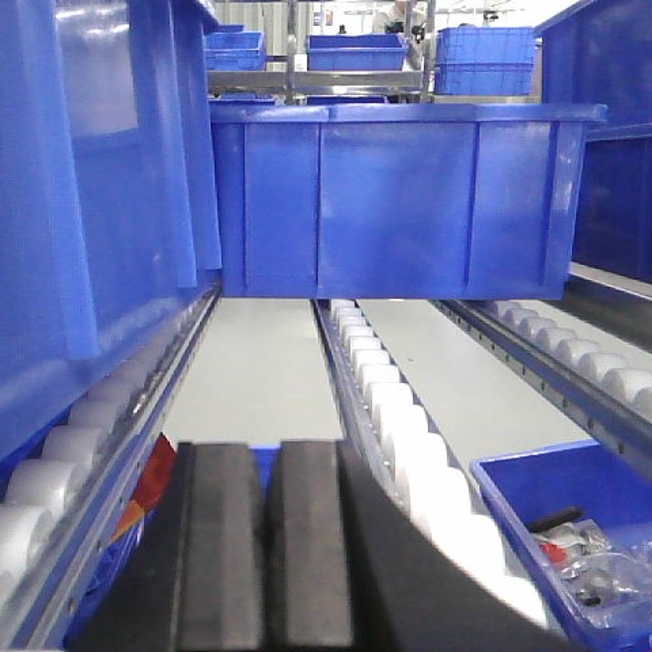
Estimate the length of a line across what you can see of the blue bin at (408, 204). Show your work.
Real size ~ 17.2 cm
Edge pixels: (408, 105), (408, 296)
Size in pixels = 296 - 105 = 191 px
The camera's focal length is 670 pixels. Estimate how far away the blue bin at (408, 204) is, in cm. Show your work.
Depth = focal length * real size / size in pixels = 670 * 17.2 / 191 = 60.3 cm
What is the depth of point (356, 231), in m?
0.613
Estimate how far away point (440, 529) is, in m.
0.263
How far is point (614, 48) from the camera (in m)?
0.729
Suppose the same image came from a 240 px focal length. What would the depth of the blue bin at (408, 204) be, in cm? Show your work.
Depth = focal length * real size / size in pixels = 240 * 17.2 / 191 = 21.6 cm
